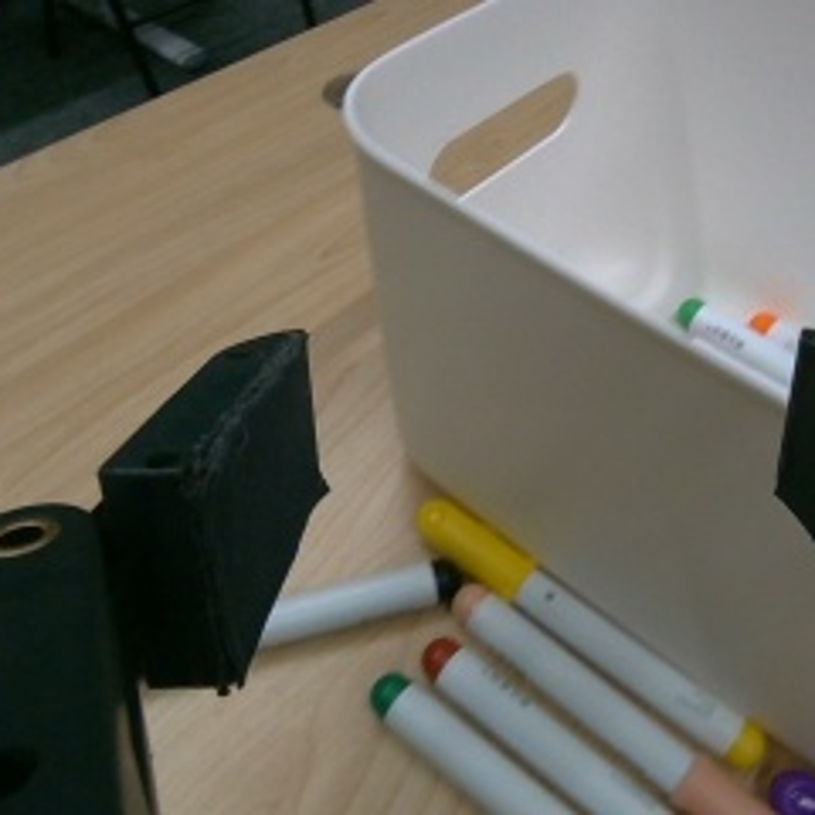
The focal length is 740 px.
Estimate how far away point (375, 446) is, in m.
0.296
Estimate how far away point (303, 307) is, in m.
0.341
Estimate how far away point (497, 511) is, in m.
0.247
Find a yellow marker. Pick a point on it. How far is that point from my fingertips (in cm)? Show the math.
Where the fingertips would meet: pixel (541, 375), depth ≈ 10.8 cm
Yellow marker: pixel (463, 538), depth ≈ 25.7 cm
Ahead = object depth - fingertip depth = 25.7 - 10.8 = 14.9 cm
Right of the fingertips ≈ -2.1 cm
Down from the fingertips ≈ 5.0 cm
Total distance = √(ahead² + right² + down²) = √(14.9² + (-2.1)² + 5.0²) = 15.9 cm
